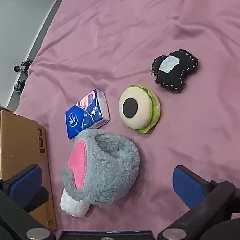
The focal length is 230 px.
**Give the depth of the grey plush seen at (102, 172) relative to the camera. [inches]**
8.9

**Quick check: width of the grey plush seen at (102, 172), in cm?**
7.6

